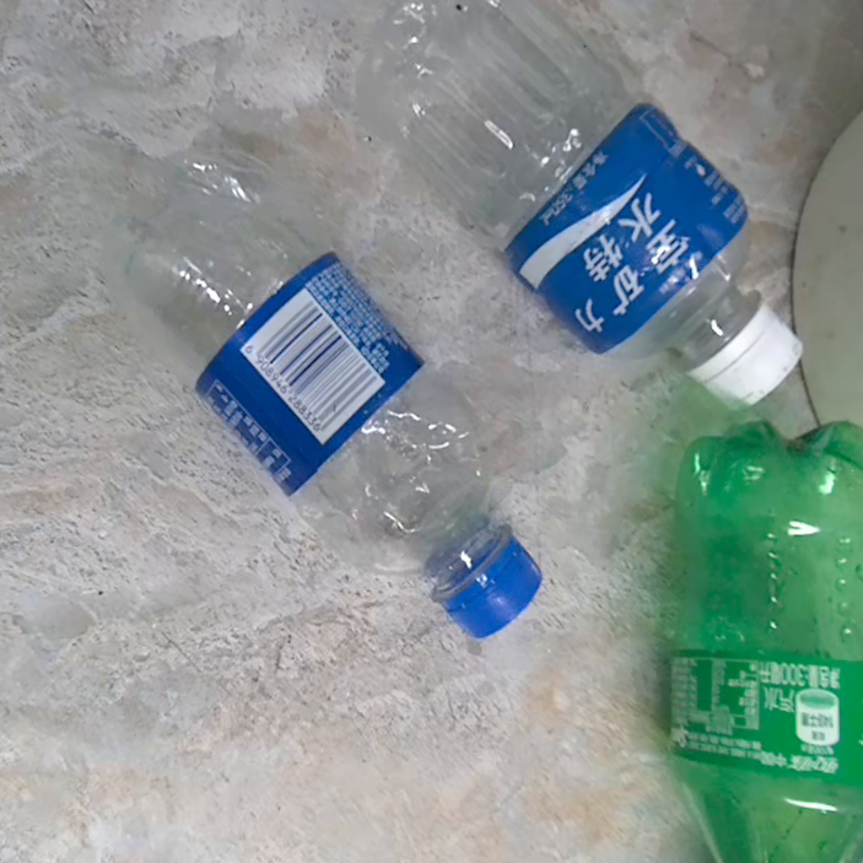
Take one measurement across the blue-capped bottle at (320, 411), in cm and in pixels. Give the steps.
True size ≈ 5.2 cm
Edges: (260, 462), (405, 342)
Size in the image = sqrt((405 - 260)^2 + (462 - 342)^2) = 188 px
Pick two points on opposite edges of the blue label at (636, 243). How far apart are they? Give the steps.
True size ≈ 4.6 cm
Edges: (571, 175), (681, 289)
Size in the image = sqrt((681 - 571)^2 + (289 - 175)^2) = 158 px
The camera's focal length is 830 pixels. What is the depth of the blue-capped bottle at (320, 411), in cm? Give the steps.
Depth = focal length * true size / size in the image = 830 * 5.2 / 188 = 23.0 cm
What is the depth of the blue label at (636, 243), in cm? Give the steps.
Depth = focal length * true size / size in the image = 830 * 4.6 / 158 = 24.2 cm
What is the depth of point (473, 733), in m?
0.272
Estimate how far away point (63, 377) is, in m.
0.269
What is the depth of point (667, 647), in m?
0.287
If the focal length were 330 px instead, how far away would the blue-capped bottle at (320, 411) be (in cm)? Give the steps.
Depth = focal length * true size / size in the image = 330 * 5.2 / 188 = 9.1 cm
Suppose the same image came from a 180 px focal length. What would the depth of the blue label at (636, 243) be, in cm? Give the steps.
Depth = focal length * true size / size in the image = 180 * 4.6 / 158 = 5.2 cm
